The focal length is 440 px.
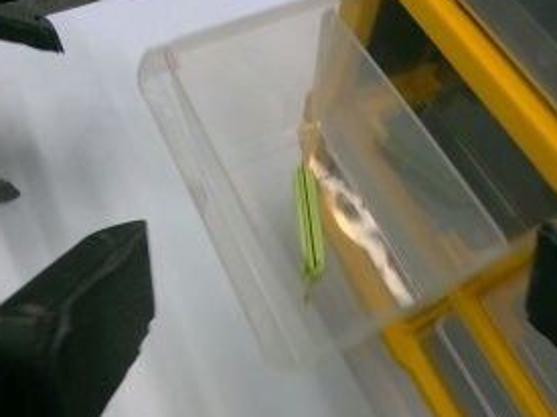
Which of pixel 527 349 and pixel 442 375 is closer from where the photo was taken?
pixel 527 349

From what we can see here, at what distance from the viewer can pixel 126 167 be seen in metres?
0.363

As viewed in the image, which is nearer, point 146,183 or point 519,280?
point 519,280

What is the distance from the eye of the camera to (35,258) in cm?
32.6

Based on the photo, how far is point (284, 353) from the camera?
0.381 ft

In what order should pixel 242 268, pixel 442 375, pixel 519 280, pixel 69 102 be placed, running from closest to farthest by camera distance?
1. pixel 242 268
2. pixel 519 280
3. pixel 442 375
4. pixel 69 102

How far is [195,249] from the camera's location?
33.3cm

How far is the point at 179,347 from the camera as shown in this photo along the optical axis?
30.1 cm

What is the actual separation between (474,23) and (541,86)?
34 mm

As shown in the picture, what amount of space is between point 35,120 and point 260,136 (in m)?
0.247

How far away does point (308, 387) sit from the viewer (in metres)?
0.292

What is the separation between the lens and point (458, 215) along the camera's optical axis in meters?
0.150

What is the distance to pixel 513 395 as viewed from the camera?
0.187 meters

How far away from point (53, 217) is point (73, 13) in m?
0.219

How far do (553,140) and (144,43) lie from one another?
38.6cm

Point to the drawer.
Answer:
(260,223)

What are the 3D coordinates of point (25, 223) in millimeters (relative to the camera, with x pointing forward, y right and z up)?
(337, -188, -11)

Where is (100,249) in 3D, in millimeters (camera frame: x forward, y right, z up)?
(79, -31, -7)
